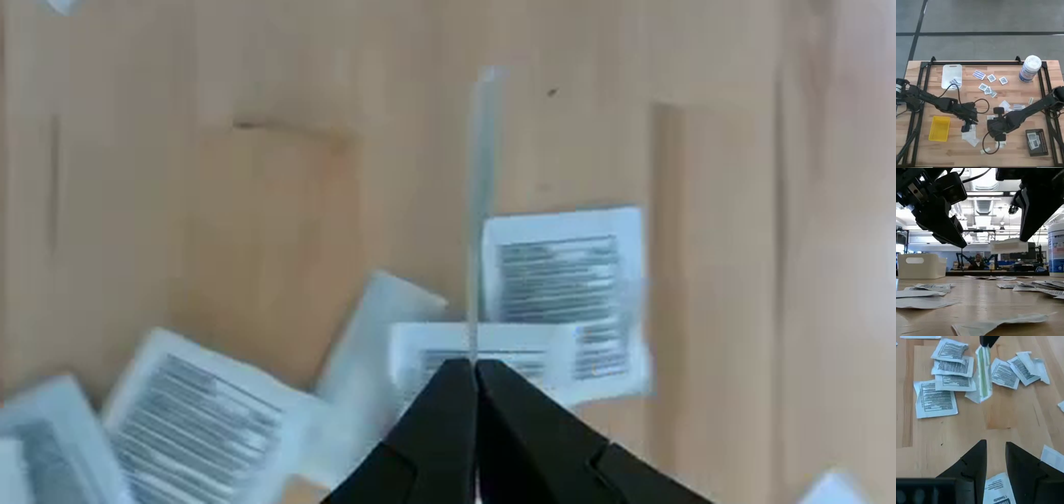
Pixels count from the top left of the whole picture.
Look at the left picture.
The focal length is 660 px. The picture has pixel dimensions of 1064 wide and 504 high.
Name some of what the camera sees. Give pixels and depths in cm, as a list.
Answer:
- wooden worktop [184,162]: 17.3 cm

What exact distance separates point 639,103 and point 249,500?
158 millimetres

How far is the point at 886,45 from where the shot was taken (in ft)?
0.734

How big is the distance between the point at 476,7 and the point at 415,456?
152 millimetres

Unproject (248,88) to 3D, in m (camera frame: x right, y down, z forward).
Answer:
(-0.053, -0.043, 0.177)

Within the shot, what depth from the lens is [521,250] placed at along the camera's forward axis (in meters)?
0.192

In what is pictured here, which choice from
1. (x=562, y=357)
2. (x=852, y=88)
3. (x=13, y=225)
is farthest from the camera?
(x=852, y=88)

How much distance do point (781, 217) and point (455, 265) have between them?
106mm

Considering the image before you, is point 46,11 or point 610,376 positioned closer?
point 46,11

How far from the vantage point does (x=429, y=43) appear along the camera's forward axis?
0.619ft

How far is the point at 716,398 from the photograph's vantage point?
0.205 metres

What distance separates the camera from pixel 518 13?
0.640 feet

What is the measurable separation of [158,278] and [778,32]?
0.199 meters

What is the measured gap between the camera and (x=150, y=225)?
0.557ft

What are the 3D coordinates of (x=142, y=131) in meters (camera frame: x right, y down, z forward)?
(-0.079, -0.031, 0.170)

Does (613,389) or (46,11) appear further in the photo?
(613,389)

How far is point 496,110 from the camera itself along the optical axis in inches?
7.57

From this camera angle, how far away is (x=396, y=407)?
18.1 cm
